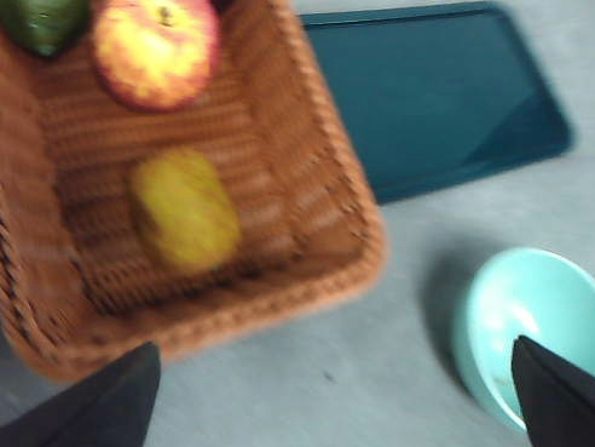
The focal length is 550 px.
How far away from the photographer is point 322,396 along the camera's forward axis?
1.105 feet

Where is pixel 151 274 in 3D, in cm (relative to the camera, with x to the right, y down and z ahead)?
(-8.4, 2.9, 32.5)

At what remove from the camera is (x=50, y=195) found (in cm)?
31.7

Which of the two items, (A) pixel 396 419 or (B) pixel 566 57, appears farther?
(B) pixel 566 57

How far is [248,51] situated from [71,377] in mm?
233

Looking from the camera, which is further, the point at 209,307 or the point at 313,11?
the point at 313,11

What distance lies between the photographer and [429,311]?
1.248 feet

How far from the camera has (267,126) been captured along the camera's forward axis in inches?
14.54

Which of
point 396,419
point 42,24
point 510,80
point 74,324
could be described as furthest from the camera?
point 510,80

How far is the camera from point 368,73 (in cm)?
43.5

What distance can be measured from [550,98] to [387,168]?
194 millimetres

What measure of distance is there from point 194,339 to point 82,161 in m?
0.137

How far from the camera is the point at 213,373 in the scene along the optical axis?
323 mm

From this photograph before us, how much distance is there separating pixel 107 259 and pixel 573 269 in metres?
0.303

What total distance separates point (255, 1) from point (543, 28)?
316 millimetres

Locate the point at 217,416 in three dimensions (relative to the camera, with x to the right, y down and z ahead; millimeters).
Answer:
(-45, 109, 316)

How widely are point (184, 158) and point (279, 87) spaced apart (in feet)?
0.293

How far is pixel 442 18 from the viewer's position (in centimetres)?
48.4

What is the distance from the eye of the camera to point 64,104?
1.125 ft

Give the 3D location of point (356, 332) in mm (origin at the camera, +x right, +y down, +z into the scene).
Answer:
(38, 71, 358)

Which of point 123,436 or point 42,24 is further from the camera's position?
point 42,24

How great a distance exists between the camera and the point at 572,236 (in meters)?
0.443

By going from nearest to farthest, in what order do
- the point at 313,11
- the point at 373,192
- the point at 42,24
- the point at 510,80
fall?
the point at 42,24 < the point at 373,192 < the point at 313,11 < the point at 510,80
